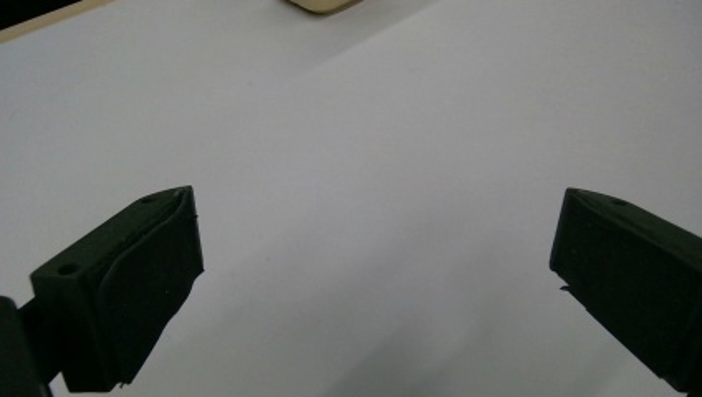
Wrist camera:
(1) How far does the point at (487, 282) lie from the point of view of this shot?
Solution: About 15.2 centimetres
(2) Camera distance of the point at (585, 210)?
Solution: About 8.1 centimetres
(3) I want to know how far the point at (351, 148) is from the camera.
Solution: About 20.4 centimetres
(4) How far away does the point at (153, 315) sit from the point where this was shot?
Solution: About 7.3 centimetres
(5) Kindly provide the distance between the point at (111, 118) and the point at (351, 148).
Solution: About 16.8 centimetres
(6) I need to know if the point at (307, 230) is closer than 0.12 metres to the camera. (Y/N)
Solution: N
